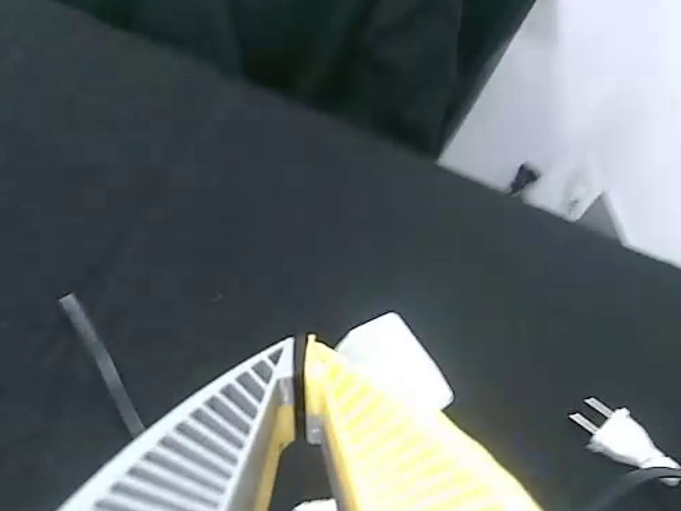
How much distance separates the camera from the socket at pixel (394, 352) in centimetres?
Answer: Somewhere near 28.0 centimetres.
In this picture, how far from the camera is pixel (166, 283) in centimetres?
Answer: The camera is 29.2 centimetres from pixel (166, 283).
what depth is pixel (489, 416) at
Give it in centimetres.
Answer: 30.9 centimetres from the camera.
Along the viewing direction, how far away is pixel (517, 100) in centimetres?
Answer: Pixel (517, 100) sits about 161.9 centimetres away.
